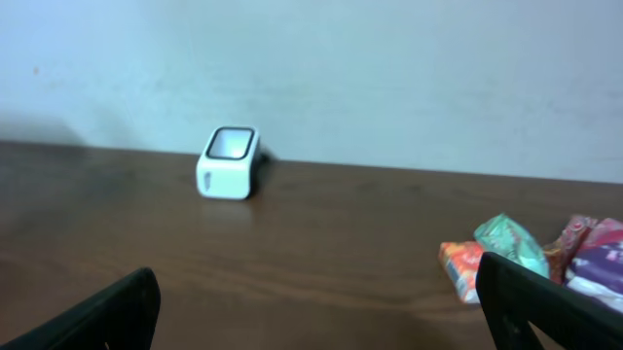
How far away from the viewer does the surface at column 504, row 87 sit, in inches? Number only.
20.6
Distance from the surface at column 596, row 122 to the surface at column 455, row 104, in inches? Number only.
9.3
How far into the scene is the surface at column 303, row 148, counting from the camera, in inches? Number only.
24.8
Which is the far one, the surface at column 298, row 306 or the surface at column 378, row 90?
surface at column 378, row 90
Guess how far the surface at column 594, row 37 is from the lens. Report lengths in inches. Number only.
18.7
Less than 10 inches between the lens and the surface at column 596, row 122? True or false?
false
